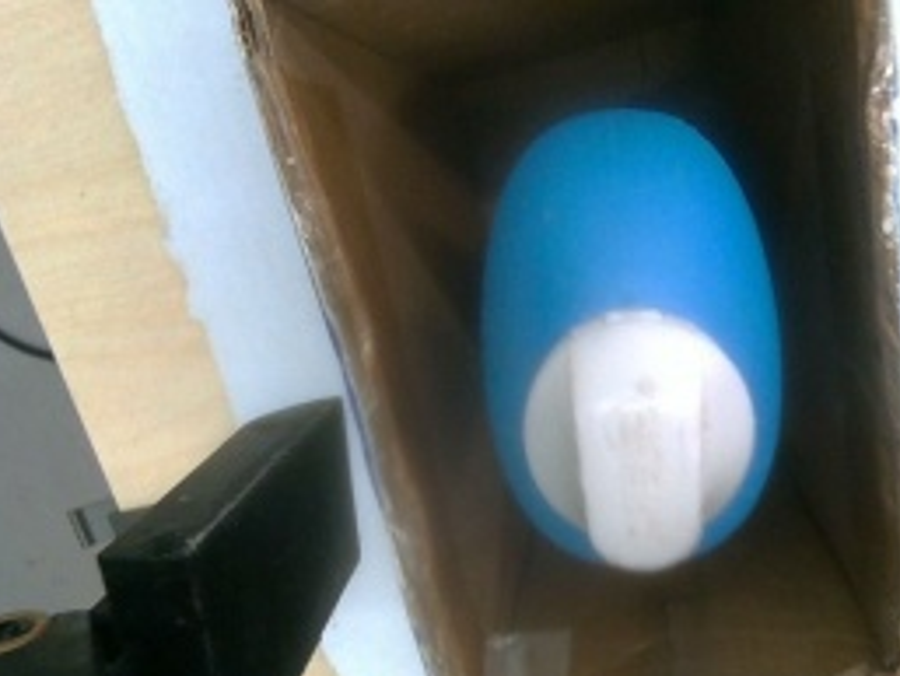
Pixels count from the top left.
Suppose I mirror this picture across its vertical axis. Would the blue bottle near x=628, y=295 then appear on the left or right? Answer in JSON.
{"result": "left"}
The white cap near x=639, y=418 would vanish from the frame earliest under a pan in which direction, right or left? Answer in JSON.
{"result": "left"}
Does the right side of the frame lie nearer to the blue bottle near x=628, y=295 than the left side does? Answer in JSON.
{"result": "yes"}
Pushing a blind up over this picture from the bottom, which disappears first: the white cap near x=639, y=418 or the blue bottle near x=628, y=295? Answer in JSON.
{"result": "the white cap"}
